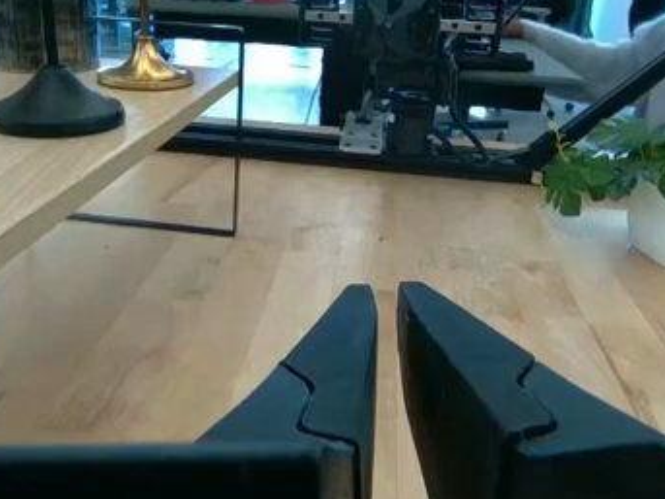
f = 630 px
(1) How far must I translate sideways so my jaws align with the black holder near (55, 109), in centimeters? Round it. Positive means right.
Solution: -14
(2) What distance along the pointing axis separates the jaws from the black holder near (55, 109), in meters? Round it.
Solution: 0.21
